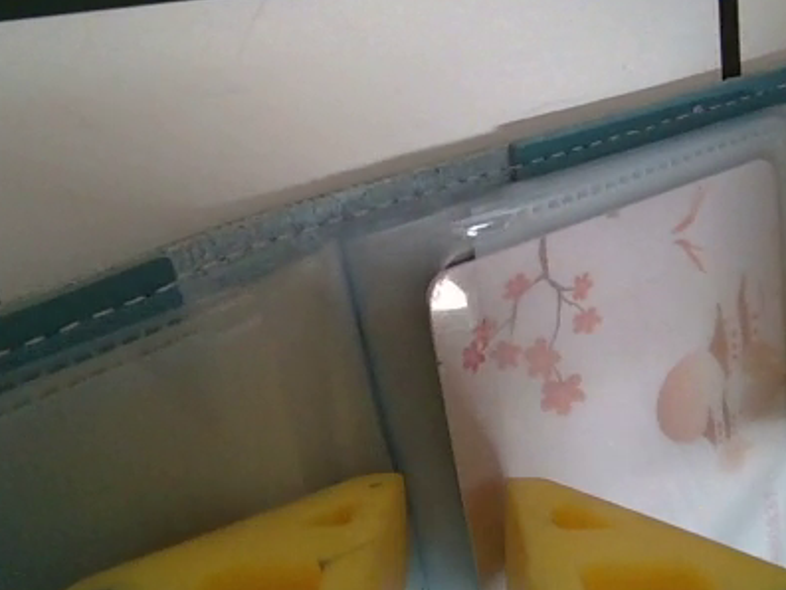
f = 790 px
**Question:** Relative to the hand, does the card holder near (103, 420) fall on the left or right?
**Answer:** Left

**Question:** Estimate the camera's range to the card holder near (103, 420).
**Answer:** About 0.077 metres

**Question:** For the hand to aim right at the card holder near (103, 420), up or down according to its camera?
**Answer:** Up

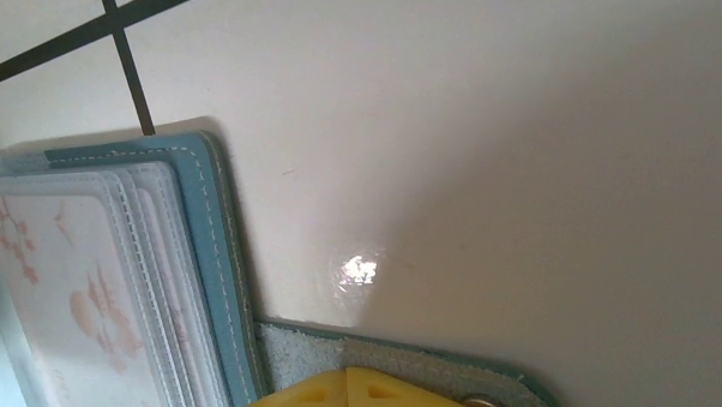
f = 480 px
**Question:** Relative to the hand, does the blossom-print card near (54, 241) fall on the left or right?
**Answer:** Left

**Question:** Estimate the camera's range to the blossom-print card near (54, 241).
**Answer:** About 0.116 metres

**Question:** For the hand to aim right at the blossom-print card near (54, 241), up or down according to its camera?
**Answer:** Up

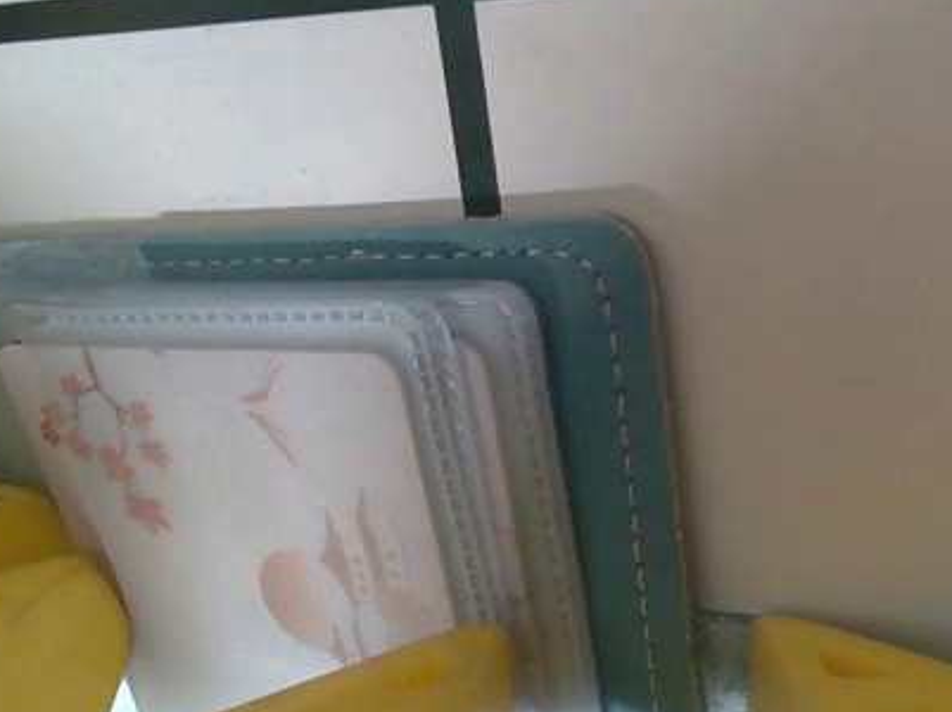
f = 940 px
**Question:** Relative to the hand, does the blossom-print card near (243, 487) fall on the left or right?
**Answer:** Left

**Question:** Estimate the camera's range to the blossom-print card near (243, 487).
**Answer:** About 0.099 metres

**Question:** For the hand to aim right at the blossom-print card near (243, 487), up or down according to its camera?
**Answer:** Up

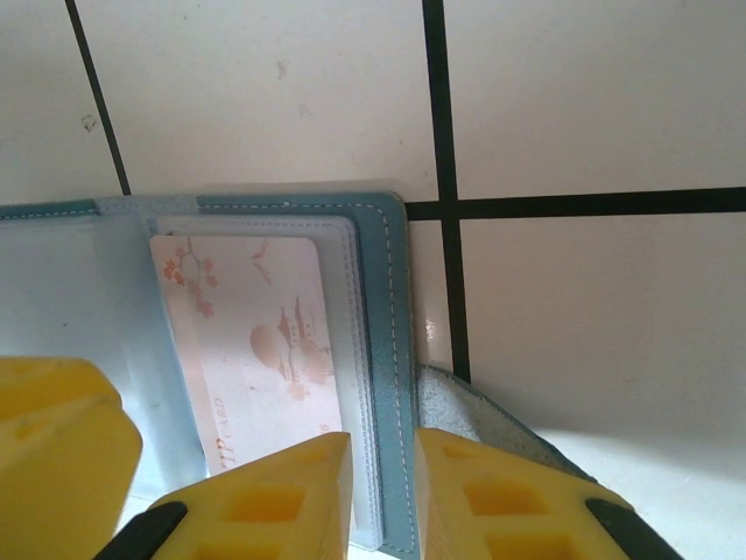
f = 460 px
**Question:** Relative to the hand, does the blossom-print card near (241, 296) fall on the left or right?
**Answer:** Left

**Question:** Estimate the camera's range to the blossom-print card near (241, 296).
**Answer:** About 0.119 metres

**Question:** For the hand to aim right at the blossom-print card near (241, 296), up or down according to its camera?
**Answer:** Up

